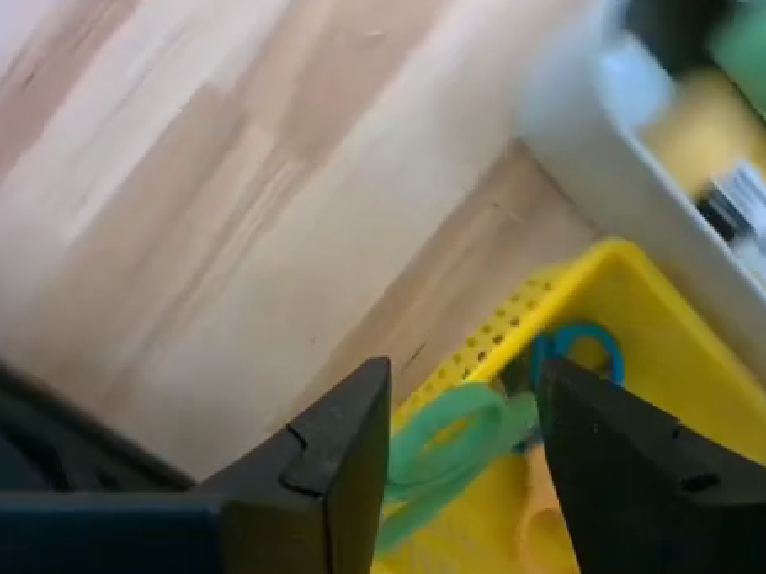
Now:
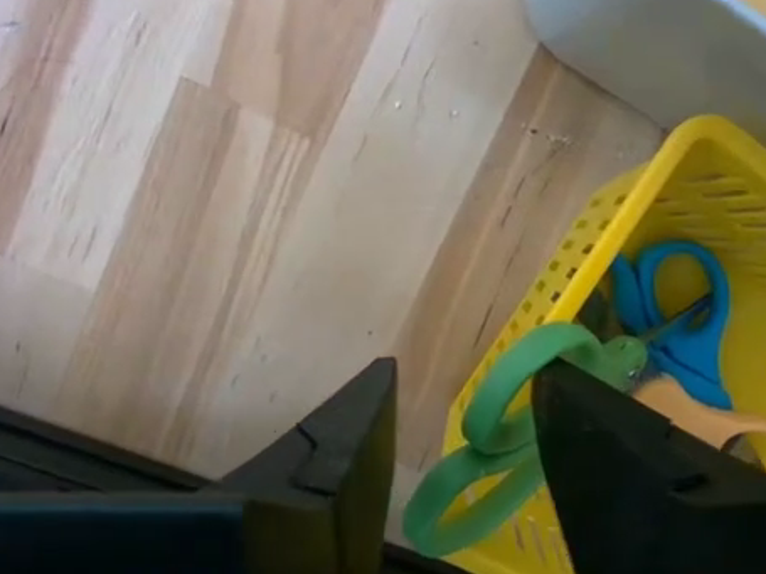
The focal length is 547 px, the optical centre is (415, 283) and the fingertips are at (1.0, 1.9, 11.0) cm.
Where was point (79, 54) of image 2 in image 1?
[115, 41]
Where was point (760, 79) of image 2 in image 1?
[666, 222]
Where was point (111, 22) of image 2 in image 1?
[149, 26]
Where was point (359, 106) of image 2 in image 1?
[355, 146]
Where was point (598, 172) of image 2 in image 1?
[538, 252]
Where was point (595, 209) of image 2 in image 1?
[527, 288]
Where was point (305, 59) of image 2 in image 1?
[320, 93]
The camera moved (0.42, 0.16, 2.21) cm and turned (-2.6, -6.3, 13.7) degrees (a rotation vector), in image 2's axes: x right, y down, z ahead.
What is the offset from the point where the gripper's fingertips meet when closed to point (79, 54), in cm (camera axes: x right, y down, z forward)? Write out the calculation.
In image 1: (115, 41)
Lens distortion: small
Corrected for the turn = (115, 41) rotated by (2.6, 6.3, -13.7) degrees = (136, 94)
Parallax in x = 136 - 79 = 57 px
Pixels from centre = 136 - 415 = -279 px
Depth = (focal length · move right - pixels from centre · move ahead) / parallax = (547 · 0.42 - (-279) · 2.21) / 57 = (229.74 - (-616.59)) / 57 = 846.33 / 57 = 14.8 cm
Right of the camera ≈ -9.2 cm
Down from the camera ≈ -6.3 cm
Offset = (right, down, depth) - fingertips = (-9.2, -6.3, 14.8) - (1.0, 1.9, 11.0) = (-10.2, -8.2, 3.8) cm
Between the fingers? no
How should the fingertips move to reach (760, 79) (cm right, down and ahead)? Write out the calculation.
In image 1: (666, 222)
Lens distortion: small
Corrected for the turn = (666, 222) rotated by (2.6, 6.3, -13.7) degrees = (718, 123)
Parallax in y = 123 - 79 = 44 px
Pixels from centre = 123 - 283 = -160 px
Depth = (focal length · move down - pixels from centre · move ahead) / parallax = (547 · 0.16 - (-160) · 2.21) / 44 = (87.52 - (-353.6)) / 44 = 441.12 / 44 = 10.0 cm
Right of the camera = (x - centre x) · depth / focal length = (760 - 415) · 10.0 / 547 = 6.3 cm
Down from the camera = (y - centre y) · depth / focal length = (79 - 283) · 10.0 / 547 = -3.7 cm
Offset = (right, down, depth) - fingertips = (6.3, -3.7, 10.0) - (1.0, 1.9, 11.0) = (5.3, -5.6, -1.0) cm
Between the fingers? no
